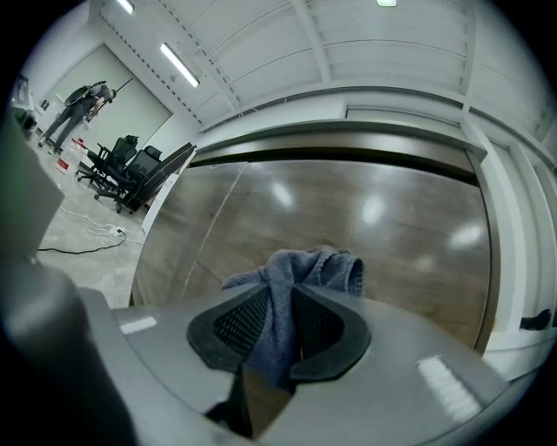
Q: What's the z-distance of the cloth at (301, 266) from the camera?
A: It's about 104 mm away.
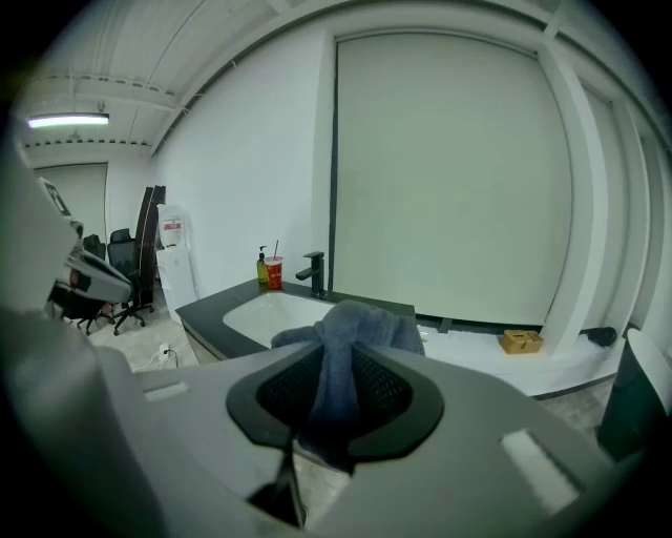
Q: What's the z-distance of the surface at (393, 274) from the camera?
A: It's about 888 mm away.
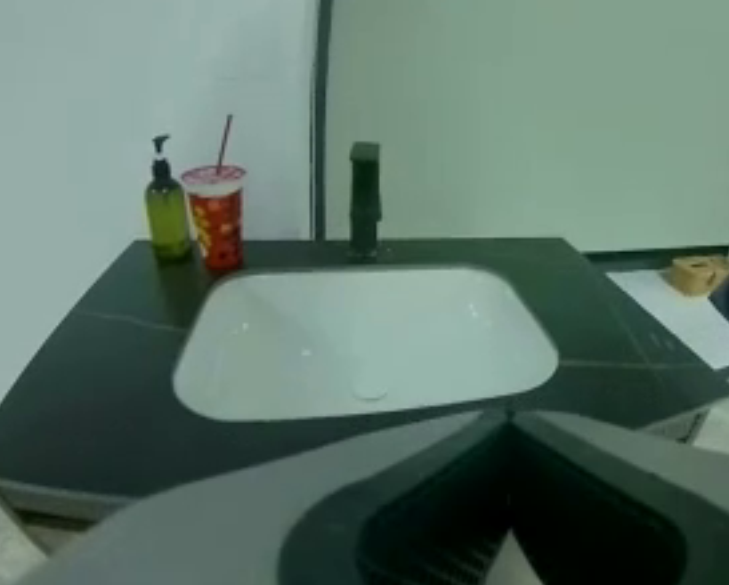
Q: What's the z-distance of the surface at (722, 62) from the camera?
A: It's about 753 mm away.
